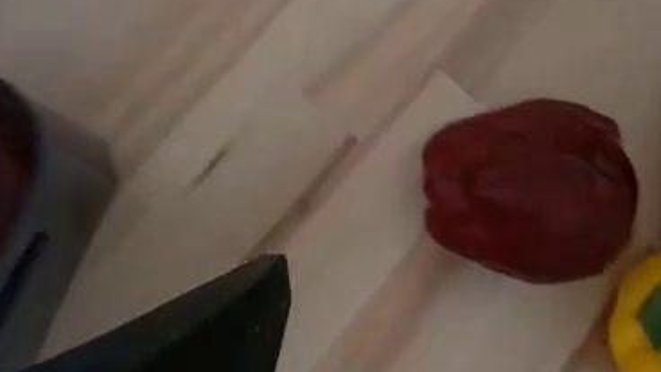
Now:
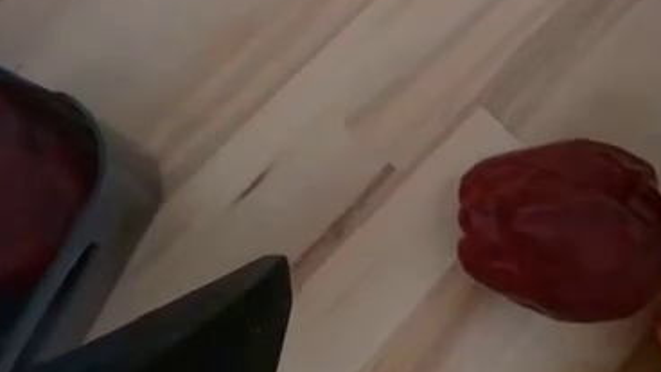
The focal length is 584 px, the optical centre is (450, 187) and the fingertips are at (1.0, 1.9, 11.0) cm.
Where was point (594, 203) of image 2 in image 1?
[559, 163]
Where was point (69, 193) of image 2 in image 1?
[9, 181]
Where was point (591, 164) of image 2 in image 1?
[554, 124]
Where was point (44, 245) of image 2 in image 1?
out of view
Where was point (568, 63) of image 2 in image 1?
[526, 23]
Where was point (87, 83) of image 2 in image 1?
[25, 66]
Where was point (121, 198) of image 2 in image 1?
[68, 183]
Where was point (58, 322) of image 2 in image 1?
[9, 316]
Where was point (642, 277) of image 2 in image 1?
[608, 234]
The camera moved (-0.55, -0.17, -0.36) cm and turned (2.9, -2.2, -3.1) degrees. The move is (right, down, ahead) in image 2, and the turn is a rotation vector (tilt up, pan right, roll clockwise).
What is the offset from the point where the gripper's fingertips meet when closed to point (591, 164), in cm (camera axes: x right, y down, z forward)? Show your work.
Same point in image 1: (554, 124)
Lens distortion: small
Without the rotation = (554, 124) rotated by (-2.9, 2.2, 3.1) degrees = (579, 160)
Parallax in x = 579 − 591 = -12 px
Pixels from centre = 579 − 450 = 129 px
Depth = (focal length × move right − pixels from centre × move ahead) / parallax = (584 × (-0.55) − 129 × (-0.36)) / (-12) = (-321.2 − (-46.44)) / (-12) = -274.76 / (-12) = 22.9 cm
Right of the camera = (x − centre x) × depth / focal length = (591 − 450) × 22.9 / 584 = 5.5 cm
Down from the camera = (y − centre y) × depth / focal length = (164 − 187) × 22.9 / 584 = -0.9 cm
Offset = (right, down, depth) − fingertips = (5.5, -0.9, 22.9) − (1.0, 1.9, 11.0) = (4.5, -2.8, 11.9) cm
Between the fingers? no
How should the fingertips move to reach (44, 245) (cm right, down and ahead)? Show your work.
Same point in image 1: out of view, so can't triangulate
Depth ≈ 19.5 cm
Right of the camera = (x − centre x) × depth / focal length = (44 − 450) × 19.5 / 584 = -13.6 cm
Down from the camera = (y − centre y) × depth / focal length = (245 − 187) × 19.5 / 584 = 1.9 cm
Offset = (right, down, depth) − fingertips = (-13.6, 1.9, 19.5) − (1.0, 1.9, 11.0) = (-14.6, 0.0, 8.5) cm
Between the fingers? no
